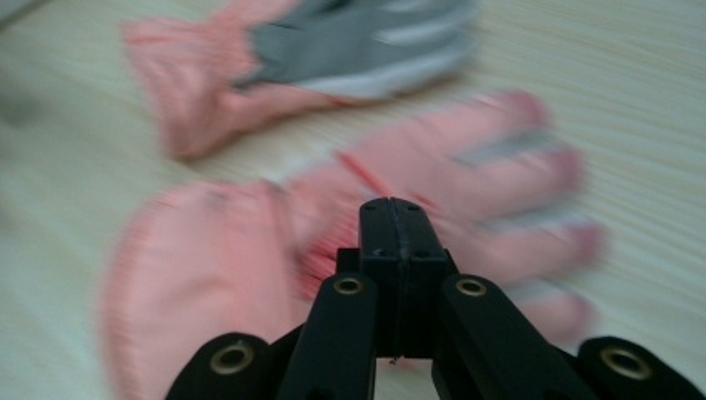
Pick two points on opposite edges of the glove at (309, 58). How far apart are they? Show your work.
Actual size ≈ 20.4 cm
Edge pixels: (149, 93), (466, 24)
Size in pixels = √((466 − 149)² + (93 − 24)²) = 324 px
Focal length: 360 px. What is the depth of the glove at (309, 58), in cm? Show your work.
Depth = focal length × actual size / size in pixels = 360 × 20.4 / 324 = 22.7 cm
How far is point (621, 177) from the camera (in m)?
0.18
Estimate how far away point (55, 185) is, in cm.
21.6
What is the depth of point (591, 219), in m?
0.18
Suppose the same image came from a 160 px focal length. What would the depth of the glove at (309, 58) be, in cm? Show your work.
Depth = focal length × actual size / size in pixels = 160 × 20.4 / 324 = 10.1 cm
